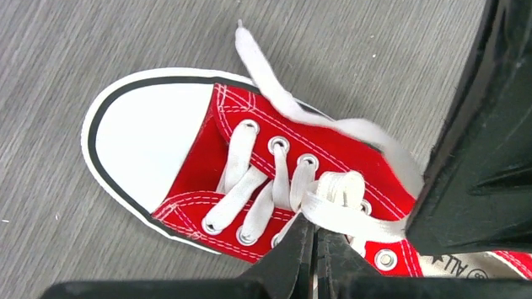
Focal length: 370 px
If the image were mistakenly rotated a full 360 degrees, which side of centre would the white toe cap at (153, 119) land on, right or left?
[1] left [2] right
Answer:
[1]
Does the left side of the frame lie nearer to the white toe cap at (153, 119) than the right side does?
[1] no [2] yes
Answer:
[2]
